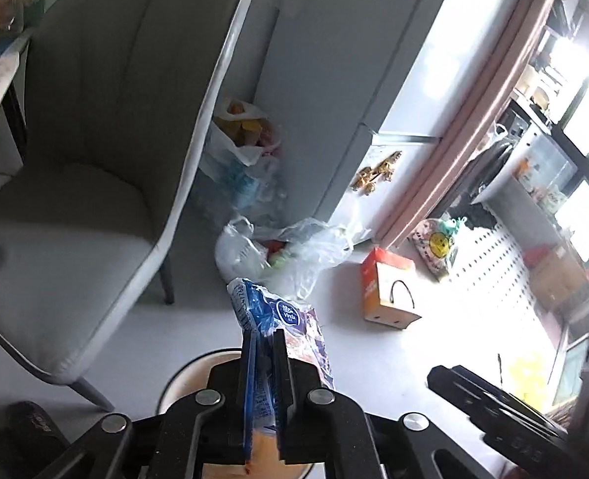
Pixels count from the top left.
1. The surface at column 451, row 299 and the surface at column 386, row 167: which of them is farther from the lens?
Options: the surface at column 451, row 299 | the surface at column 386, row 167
the surface at column 451, row 299
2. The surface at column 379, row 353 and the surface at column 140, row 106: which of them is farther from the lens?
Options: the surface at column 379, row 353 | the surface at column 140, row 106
the surface at column 379, row 353
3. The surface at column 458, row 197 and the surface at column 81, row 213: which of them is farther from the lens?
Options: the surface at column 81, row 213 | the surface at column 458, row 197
the surface at column 458, row 197
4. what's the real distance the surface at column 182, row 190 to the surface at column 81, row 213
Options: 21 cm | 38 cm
21 cm
